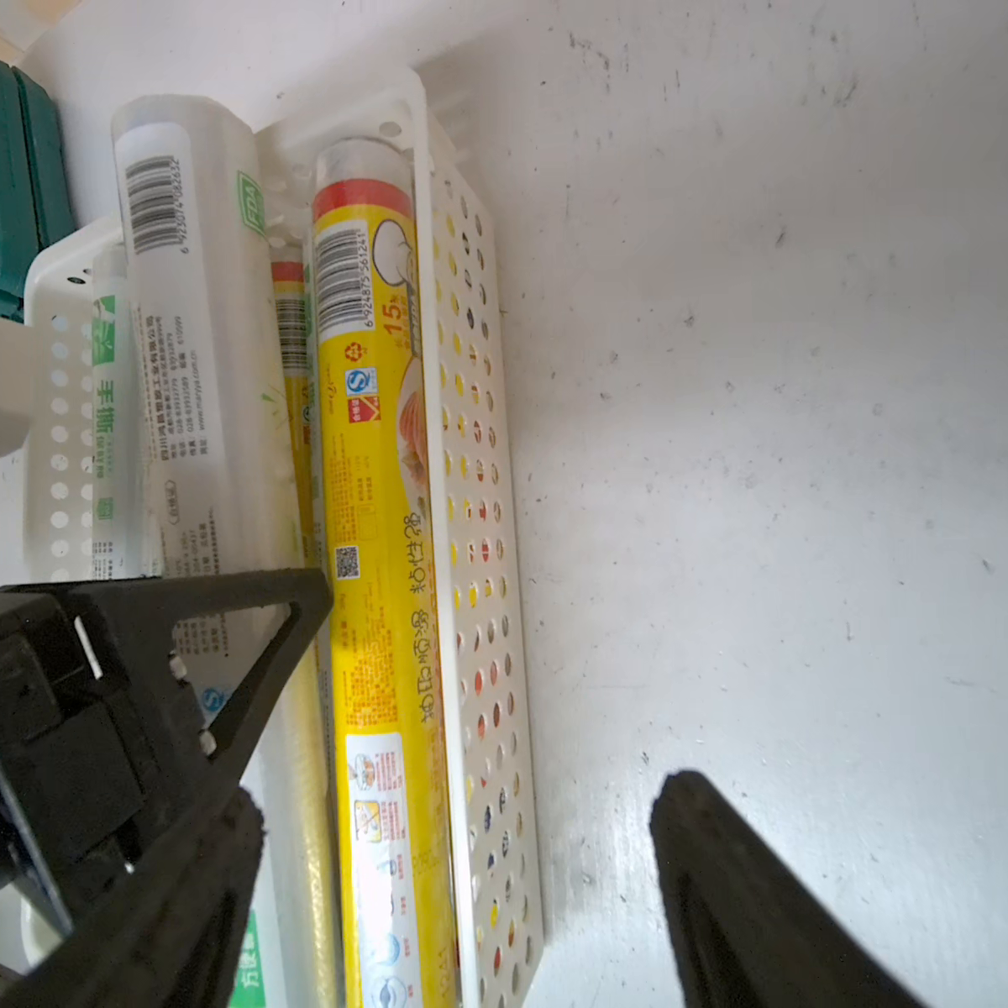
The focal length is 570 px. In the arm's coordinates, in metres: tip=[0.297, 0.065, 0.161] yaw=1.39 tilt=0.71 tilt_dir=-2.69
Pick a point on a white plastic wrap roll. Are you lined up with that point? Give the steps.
White plastic wrap roll: at (194, 349)
Spot straight below the gripper: (610, 660)
Error right in the picture ≈ -0.116 m
Error up in the picture ≈ 0.105 m
Picture right, in the arm's axes = (cos(yaw), sin(yaw)) = (cos(1.39), sin(1.39)) = (0.180, 0.984)
Picture up, in the arm's axes = (-sin(yaw), cos(yaw)) = (-0.984, 0.180)
Move = error right × picture right + error up × picture up = -0.116 × (0.180, 0.984) + 0.105 × (-0.984, 0.180) = (-0.124, -0.095) m
Target = tip + move = (0.297, 0.065) + (-0.124, -0.095) = (0.173, -0.030) m
Distance to move = √((-0.124)² + (-0.095)²) = 0.156 m
Lined up (within 0.02 m)? 0.156 ≥ 0.02, so no
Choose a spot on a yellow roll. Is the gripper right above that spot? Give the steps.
Yellow roll: at (376, 523)
Spot straight below the gripper: (610, 660)
Error right in the picture ≈ -0.069 m
Error up in the picture ≈ 0.051 m
Picture right, in the arm's axes = (cos(yaw), sin(yaw)) = (cos(1.39), sin(1.39)) = (0.180, 0.984)
Picture up, in the arm's axes = (-sin(yaw), cos(yaw)) = (-0.984, 0.180)
Move = error right × picture right + error up × picture up = -0.069 × (0.180, 0.984) + 0.051 × (-0.984, 0.180) = (-0.063, -0.059) m
Target = tip + move = (0.297, 0.065) + (-0.063, -0.059) = (0.234, 0.006) m
Distance to move = √((-0.063)² + (-0.059)²) = 0.086 m
Lined up (within 0.02 m)? 0.086 ≥ 0.02, so no
